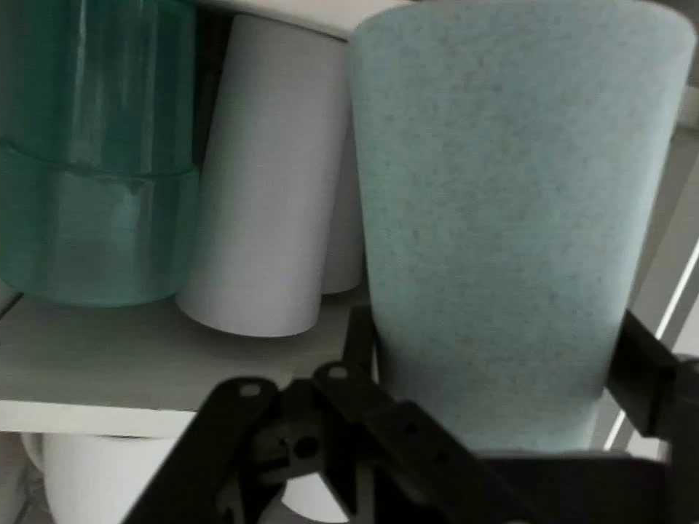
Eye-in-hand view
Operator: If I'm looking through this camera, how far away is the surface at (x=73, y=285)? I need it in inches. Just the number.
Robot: 9.7
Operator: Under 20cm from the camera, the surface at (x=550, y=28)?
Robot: yes
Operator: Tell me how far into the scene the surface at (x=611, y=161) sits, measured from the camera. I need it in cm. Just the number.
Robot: 10.5
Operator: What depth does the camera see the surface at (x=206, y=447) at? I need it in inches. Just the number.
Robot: 3.8
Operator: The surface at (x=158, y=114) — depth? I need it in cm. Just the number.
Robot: 24.7
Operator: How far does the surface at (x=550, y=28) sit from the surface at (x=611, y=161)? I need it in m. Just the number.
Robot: 0.030
